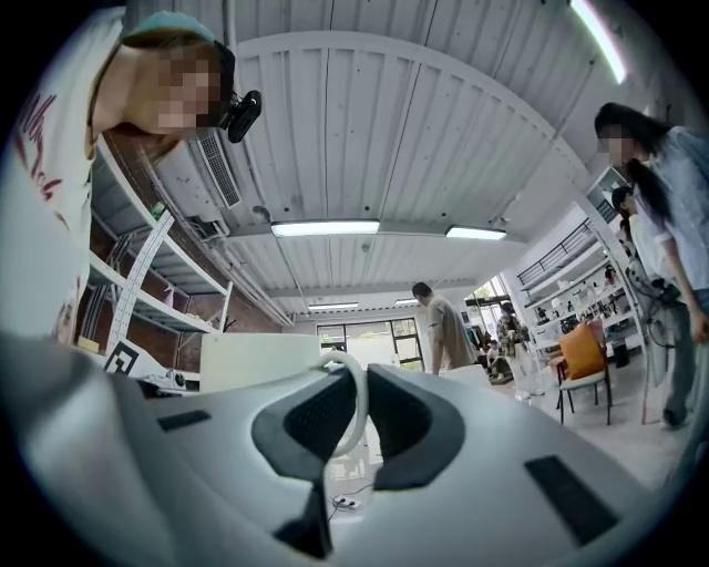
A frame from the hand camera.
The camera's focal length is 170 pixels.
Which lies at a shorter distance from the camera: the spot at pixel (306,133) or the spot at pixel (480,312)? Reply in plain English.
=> Measured from the camera, the closer of the spot at pixel (306,133) and the spot at pixel (480,312) is the spot at pixel (306,133).
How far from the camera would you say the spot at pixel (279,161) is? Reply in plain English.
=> From where the picture was taken, the spot at pixel (279,161) is about 4.6ft away.
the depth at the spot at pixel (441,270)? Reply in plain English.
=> In camera coordinates, the spot at pixel (441,270) has a depth of 12.6ft.
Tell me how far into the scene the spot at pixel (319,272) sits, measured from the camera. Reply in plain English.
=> Measured from the camera, the spot at pixel (319,272) is 11.0ft away.
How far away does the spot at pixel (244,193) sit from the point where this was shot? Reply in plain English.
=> From the lens, the spot at pixel (244,193) is about 5.4ft away.
